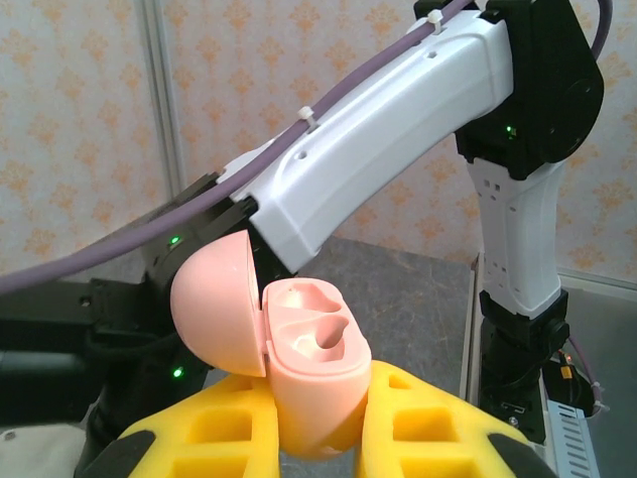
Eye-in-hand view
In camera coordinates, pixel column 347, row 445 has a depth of 3.0 in.
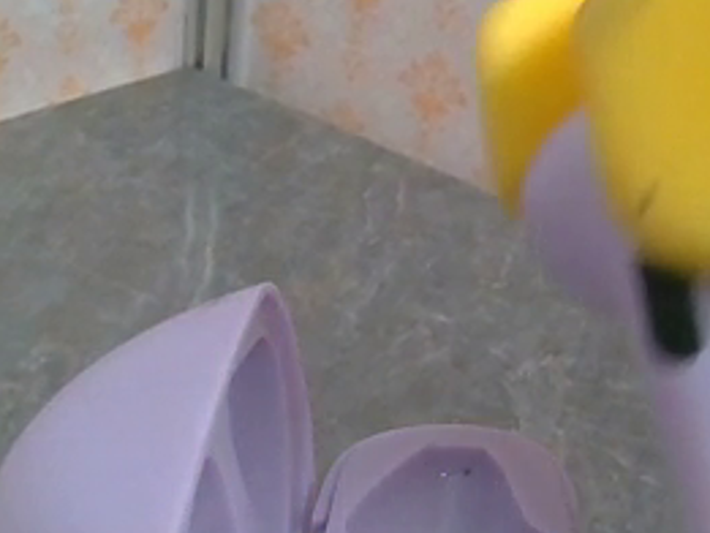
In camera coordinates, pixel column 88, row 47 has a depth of 32.1 in.
